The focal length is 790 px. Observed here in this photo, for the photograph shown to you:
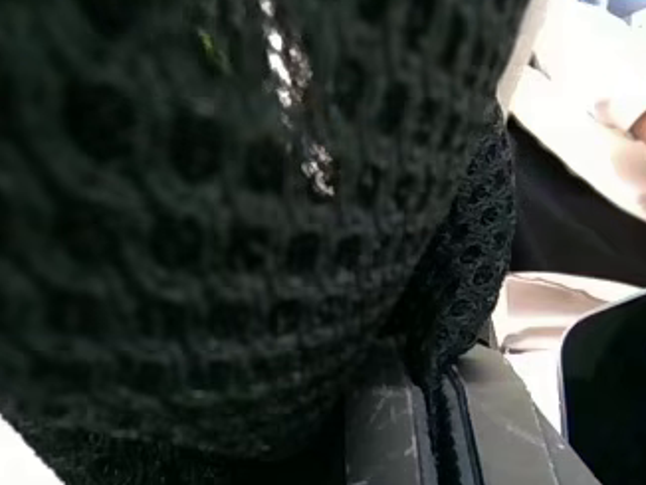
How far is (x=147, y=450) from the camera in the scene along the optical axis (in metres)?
0.07

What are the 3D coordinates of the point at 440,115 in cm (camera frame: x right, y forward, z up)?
(1.0, 6.6, 1.0)

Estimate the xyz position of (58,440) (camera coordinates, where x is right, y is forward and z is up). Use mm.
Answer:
(-24, 70, -18)

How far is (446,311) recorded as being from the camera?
0.268 feet

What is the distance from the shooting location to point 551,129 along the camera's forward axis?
966 mm

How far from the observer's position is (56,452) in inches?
2.82

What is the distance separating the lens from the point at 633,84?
944mm

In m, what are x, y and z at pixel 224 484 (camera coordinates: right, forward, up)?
(-0.009, 0.074, -0.023)

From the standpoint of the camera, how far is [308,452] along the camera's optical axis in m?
0.07

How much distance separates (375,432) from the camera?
0.227 feet

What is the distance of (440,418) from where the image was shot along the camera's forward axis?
0.240ft

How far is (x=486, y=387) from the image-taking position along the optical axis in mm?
76
